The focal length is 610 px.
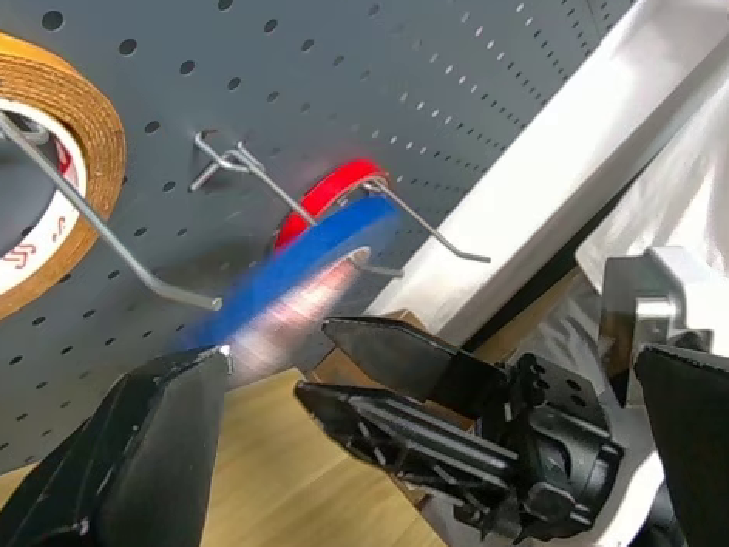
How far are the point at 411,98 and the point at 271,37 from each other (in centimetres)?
12.8

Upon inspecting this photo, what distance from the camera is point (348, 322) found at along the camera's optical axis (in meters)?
0.241

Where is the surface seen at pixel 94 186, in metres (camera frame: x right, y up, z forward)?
(-0.085, 0.027, 0.196)

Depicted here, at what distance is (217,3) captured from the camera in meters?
0.190

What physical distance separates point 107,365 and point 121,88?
0.163m

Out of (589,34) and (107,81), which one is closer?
(107,81)

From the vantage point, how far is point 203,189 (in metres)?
0.253

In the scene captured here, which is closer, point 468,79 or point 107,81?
point 107,81

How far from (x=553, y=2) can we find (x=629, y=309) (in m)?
0.250

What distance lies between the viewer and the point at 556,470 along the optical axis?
18.7cm

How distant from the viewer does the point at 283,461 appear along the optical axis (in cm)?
45.6

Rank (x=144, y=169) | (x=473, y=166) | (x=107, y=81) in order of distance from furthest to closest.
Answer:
1. (x=473, y=166)
2. (x=144, y=169)
3. (x=107, y=81)

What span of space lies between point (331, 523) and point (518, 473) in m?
0.285

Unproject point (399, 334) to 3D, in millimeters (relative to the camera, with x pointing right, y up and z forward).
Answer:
(14, -25, 242)

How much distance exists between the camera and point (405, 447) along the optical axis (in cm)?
18.4

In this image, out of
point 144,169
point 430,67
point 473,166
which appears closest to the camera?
point 144,169

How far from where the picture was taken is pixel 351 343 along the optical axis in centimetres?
24.2

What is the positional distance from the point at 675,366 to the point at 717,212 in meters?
0.935

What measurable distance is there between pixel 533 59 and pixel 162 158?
11.64 inches

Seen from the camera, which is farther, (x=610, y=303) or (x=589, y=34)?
(x=589, y=34)

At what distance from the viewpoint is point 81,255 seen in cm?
21.9

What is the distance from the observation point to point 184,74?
0.662 ft

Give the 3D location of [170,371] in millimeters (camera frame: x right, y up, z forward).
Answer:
(-27, -14, 85)
